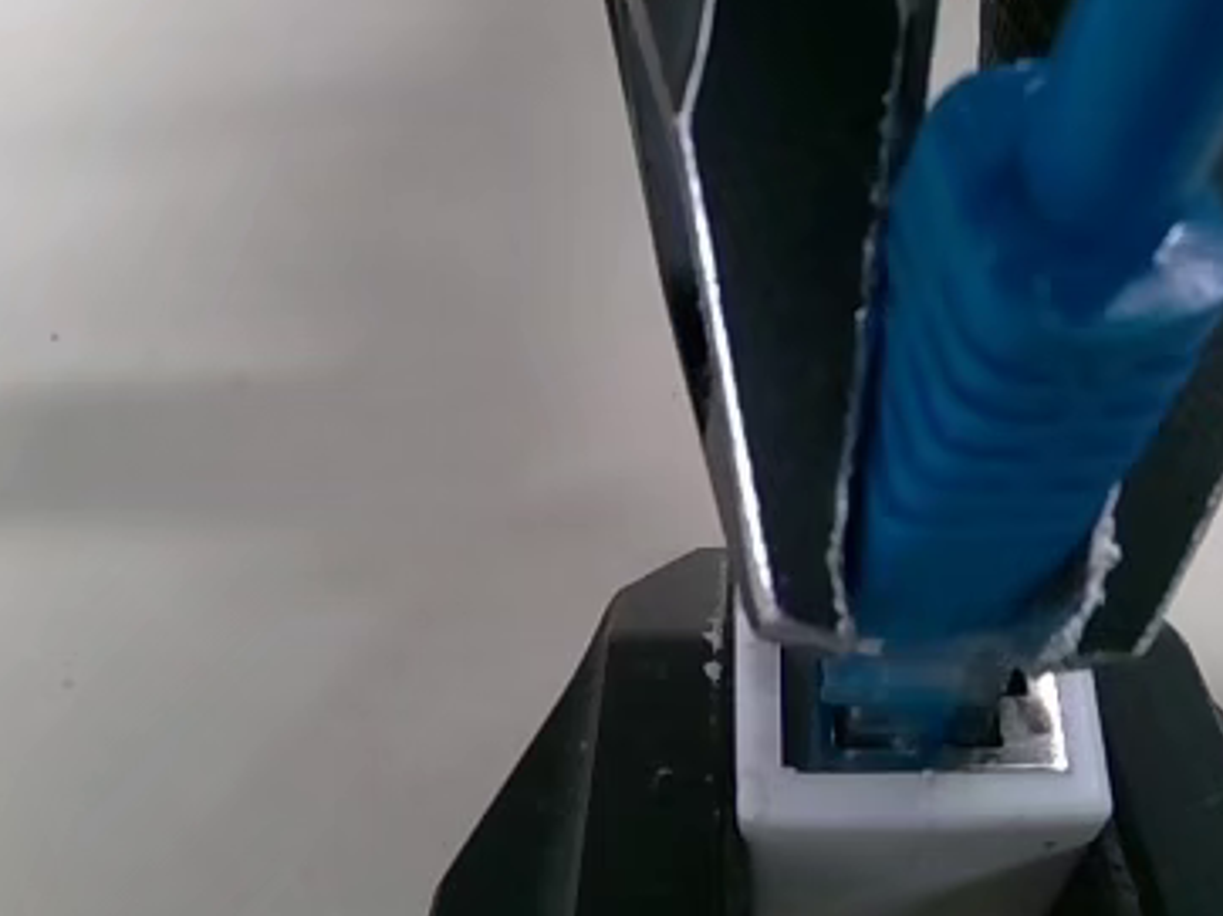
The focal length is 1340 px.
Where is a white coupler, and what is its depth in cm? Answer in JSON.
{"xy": [913, 812], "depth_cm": 6.6}
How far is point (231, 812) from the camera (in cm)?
10.1
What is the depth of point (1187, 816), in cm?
6.6
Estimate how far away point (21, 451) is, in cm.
12.1
